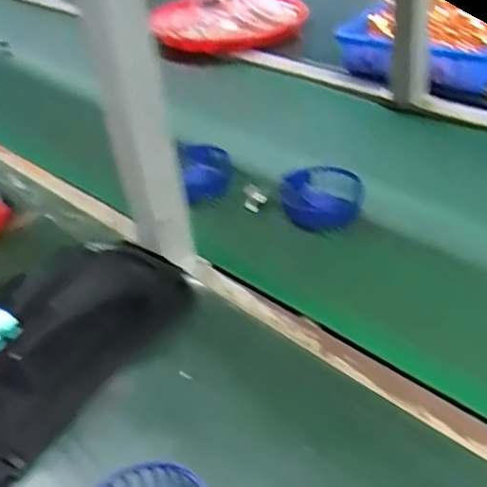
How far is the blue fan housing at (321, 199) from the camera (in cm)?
66.7
